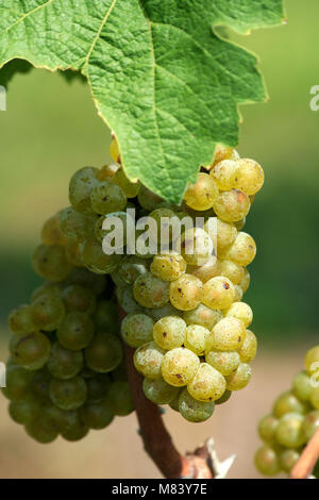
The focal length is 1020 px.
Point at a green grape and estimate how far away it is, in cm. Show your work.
Position in the image: (83, 188)
Endpoints: (78, 211), (87, 167)
Size in pixels = √((87 - 78)² + (211 - 167)²) = 45 px
Real size ≈ 1.5 cm
Distance from the camera = focal length × real size / size in pixels = 1020 × 1.5 / 45 = 34.0 cm
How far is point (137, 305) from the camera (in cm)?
34.0
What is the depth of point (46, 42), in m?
0.33
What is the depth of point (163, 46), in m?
0.32
